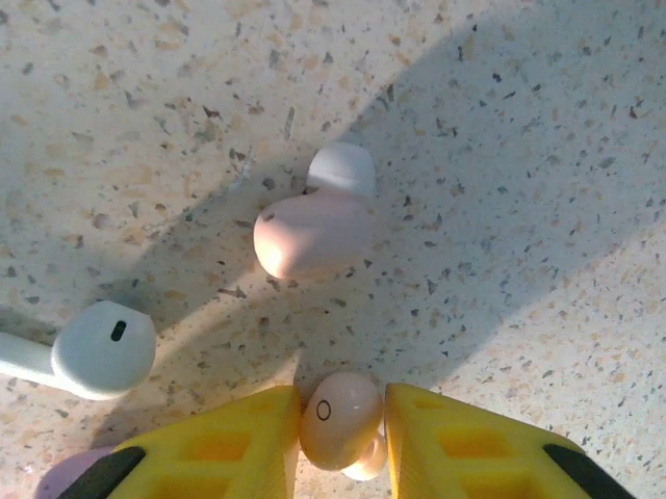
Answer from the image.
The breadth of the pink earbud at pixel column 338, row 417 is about sixteen millimetres.
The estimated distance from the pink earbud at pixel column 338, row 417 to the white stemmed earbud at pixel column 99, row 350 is forty-seven millimetres.
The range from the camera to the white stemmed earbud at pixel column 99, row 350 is sixty-six millimetres.
